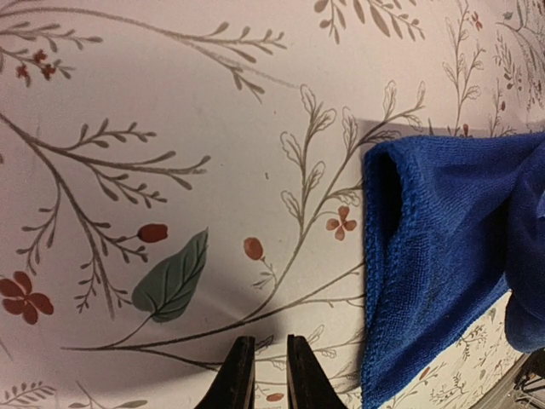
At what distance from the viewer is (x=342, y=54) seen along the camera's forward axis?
8.8cm

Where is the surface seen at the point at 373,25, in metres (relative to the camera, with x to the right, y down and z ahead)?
(0.039, -0.066, 0.091)

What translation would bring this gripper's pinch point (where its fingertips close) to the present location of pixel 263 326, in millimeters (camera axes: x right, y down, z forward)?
(-3, -7, 2)

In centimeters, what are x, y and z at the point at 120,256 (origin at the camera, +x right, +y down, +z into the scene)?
(-4.2, 1.6, 7.4)

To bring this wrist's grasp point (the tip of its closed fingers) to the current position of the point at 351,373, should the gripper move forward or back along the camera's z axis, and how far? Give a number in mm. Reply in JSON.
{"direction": "forward", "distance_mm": 27}

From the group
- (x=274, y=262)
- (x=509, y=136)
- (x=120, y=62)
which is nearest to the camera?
(x=120, y=62)

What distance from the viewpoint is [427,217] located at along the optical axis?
0.089 meters

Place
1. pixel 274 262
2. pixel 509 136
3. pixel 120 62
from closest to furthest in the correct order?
pixel 120 62, pixel 274 262, pixel 509 136

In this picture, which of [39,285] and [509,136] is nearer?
[39,285]

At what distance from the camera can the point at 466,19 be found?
0.112 m

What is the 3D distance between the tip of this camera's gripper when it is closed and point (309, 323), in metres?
0.018

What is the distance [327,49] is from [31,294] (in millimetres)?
122

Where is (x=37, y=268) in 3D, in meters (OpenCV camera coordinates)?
(-0.068, 0.020, 0.065)

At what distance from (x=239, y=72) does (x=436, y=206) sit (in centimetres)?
7.9

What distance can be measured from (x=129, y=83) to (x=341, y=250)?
0.088 m

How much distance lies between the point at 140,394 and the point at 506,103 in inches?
9.73

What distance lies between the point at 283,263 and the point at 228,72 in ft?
0.203

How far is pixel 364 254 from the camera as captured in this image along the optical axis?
0.107 m

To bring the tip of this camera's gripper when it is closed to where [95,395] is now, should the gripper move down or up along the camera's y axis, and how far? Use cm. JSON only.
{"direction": "down", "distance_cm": 1.9}

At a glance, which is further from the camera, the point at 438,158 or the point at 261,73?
the point at 438,158

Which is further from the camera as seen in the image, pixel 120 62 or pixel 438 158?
pixel 438 158

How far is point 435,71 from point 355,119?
0.055 metres

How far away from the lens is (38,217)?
63mm

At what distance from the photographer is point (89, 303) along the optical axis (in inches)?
2.84

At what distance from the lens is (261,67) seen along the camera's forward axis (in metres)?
0.080

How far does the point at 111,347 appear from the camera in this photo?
0.076 meters

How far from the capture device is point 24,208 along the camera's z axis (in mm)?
61
